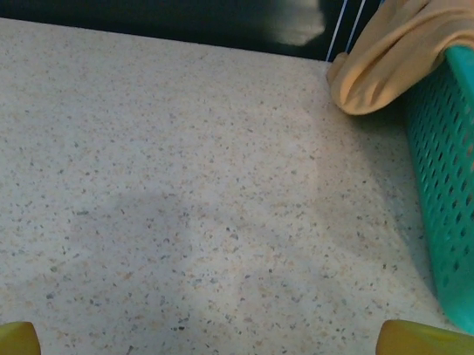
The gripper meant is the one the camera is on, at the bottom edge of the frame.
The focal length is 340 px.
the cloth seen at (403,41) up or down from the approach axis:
up
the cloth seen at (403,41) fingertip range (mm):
221
